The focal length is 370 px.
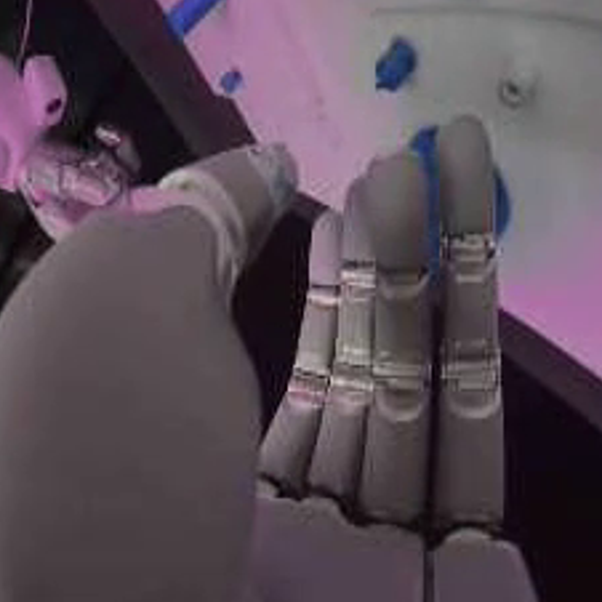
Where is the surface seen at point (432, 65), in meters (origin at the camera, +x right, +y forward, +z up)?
(0.061, 0.145, 0.082)

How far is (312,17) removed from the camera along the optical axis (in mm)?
170

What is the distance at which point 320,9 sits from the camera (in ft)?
0.53

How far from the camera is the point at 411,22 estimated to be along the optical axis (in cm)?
13.4

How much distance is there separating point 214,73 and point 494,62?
0.26m

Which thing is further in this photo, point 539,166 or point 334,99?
point 334,99

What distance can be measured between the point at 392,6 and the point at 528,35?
0.184 feet

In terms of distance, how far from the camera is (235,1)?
200 millimetres

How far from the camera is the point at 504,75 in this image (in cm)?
11.8

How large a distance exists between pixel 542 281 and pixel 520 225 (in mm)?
33

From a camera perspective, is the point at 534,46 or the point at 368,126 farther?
the point at 368,126

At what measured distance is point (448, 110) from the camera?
157 millimetres

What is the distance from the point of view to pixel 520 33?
101mm

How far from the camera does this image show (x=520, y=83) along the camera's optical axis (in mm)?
113

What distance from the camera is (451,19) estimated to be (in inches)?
4.69

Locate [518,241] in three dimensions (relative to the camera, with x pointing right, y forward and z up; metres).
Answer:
(0.118, 0.179, 0.024)

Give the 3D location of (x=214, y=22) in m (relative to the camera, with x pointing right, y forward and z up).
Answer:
(-0.059, 0.235, 0.168)

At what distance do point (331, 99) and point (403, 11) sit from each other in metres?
0.10

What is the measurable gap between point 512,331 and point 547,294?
67 mm

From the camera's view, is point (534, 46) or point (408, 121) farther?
point (408, 121)

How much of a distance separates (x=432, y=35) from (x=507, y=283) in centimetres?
13.6
